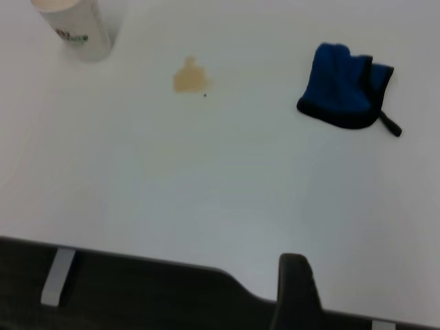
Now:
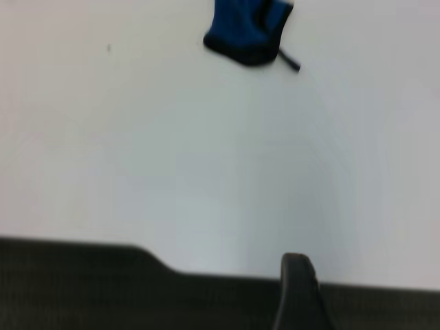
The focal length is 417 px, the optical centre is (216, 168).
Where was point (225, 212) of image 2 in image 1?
[310, 245]
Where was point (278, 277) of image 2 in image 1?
[364, 317]
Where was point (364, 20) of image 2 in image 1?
out of view
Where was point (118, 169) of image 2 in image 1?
[207, 197]
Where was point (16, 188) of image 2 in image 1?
[117, 208]
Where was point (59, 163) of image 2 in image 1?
[155, 189]
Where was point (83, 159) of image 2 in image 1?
[176, 186]
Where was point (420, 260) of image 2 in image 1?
out of view
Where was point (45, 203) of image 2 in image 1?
[141, 224]
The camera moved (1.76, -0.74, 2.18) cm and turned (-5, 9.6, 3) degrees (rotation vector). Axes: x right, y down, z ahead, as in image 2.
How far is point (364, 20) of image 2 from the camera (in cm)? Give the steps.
Same point in image 1: out of view, so can't triangulate
Estimated depth ≈ 55.7 cm
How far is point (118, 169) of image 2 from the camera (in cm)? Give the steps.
Same point in image 1: (207, 197)
Lens distortion: small
Without the rotation = (207, 197) rotated by (5, -9.6, -3) degrees = (137, 163)
Shift in x = 137 − 118 = 19 px
Pixels from centre = 137 − 216 = -79 px
Depth = (focal length × move right − pixels from centre × move ahead) / shift = (417 × 1.76 − (-79) × 2.18) / 19 = (733.92 − (-172.22)) / 19 = 906.14 / 19 = 47.7 cm
